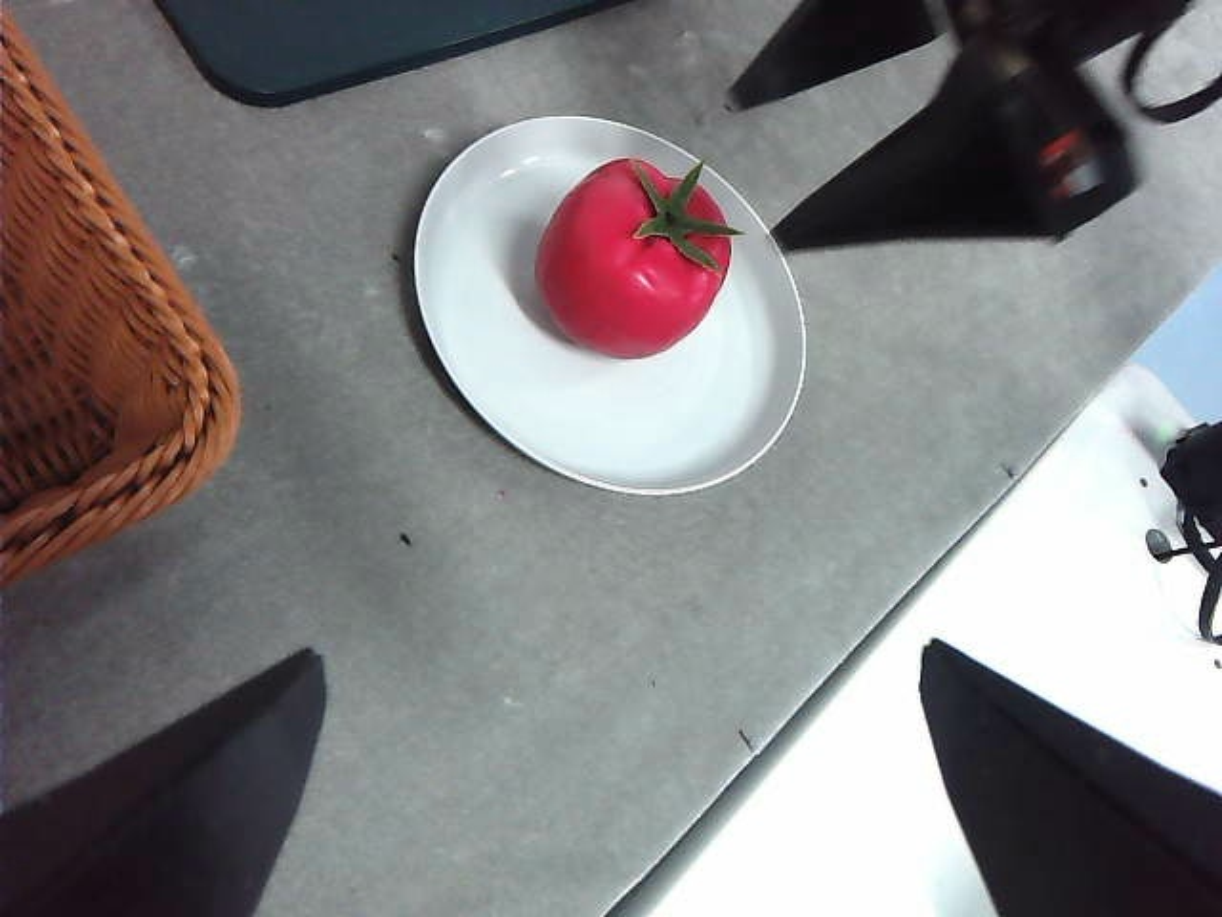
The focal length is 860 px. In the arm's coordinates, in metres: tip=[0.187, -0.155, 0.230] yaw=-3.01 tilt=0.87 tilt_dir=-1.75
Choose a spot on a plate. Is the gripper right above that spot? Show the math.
Plate: pixel (613, 430)
Spot straight below the gripper: (427, 798)
Offset right in the picture ≈ 0.065 m
Offset up in the picture ≈ 0.151 m
Picture right, in the arm's axes = (cos(yaw), sin(yaw)) = (cos(-3.01), sin(-3.01)) = (-0.991, -0.131)
Picture up, in the arm's axes = (-sin(yaw), cos(yaw)) = (0.131, -0.991)
Move = offset right × picture right + offset up × picture up = 0.065 × (-0.991, -0.131) + 0.151 × (0.131, -0.991) = (-0.045, -0.158) m
New position = tip + move = (0.187, -0.155) + (-0.045, -0.158) = (0.142, -0.313) m
Distance to move = √((-0.045)² + (-0.158)²) = 0.164 m
Lined up (within 0.02 m)? 0.164 ≥ 0.02, so no
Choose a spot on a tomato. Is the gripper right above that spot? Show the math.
Tomato: pixel (632, 260)
Spot straight below the gripper: (427, 798)
Offset right in the picture ≈ 0.052 m
Offset up in the picture ≈ 0.193 m
Picture right, in the arm's axes = (cos(yaw), sin(yaw)) = (cos(-3.01), sin(-3.01)) = (-0.991, -0.131)
Picture up, in the arm's axes = (-sin(yaw), cos(yaw)) = (0.131, -0.991)
Move = offset right × picture right + offset up × picture up = 0.052 × (-0.991, -0.131) + 0.193 × (0.131, -0.991) = (-0.026, -0.198) m
New position = tip + move = (0.187, -0.155) + (-0.026, -0.198) = (0.161, -0.353) m
Distance to move = √((-0.026)² + (-0.198)²) = 0.200 m
Lined up (within 0.02 m)? 0.200 ≥ 0.02, so no
